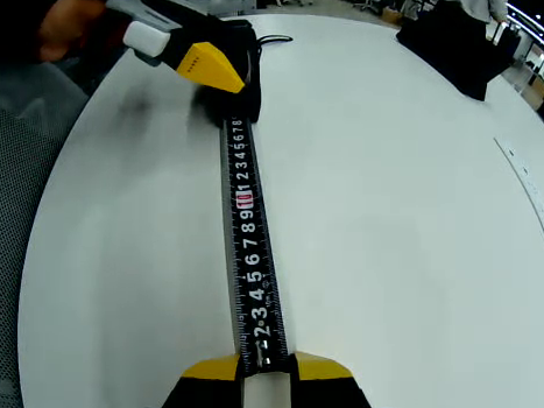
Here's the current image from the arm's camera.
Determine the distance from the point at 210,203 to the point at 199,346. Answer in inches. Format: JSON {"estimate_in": 3.7}
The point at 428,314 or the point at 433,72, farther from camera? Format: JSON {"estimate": "point at 433,72"}
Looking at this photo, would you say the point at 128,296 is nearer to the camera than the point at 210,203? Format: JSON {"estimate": true}
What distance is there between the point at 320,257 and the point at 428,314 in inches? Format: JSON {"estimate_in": 3.3}
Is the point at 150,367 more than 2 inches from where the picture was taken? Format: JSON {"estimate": true}
